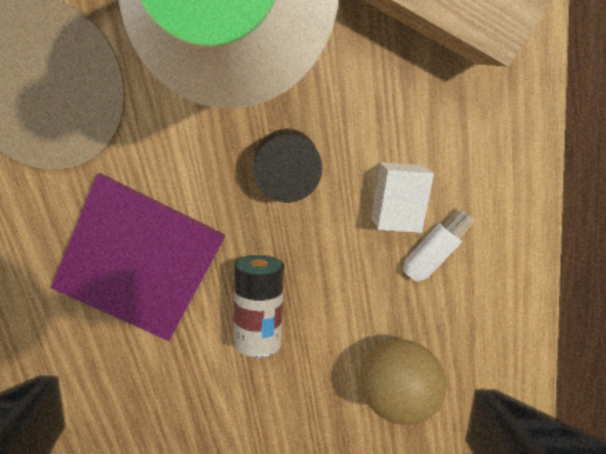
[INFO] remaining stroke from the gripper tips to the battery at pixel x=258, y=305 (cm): 20.1
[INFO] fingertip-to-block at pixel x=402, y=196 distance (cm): 22.6
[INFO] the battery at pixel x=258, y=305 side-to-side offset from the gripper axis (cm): left 0.4
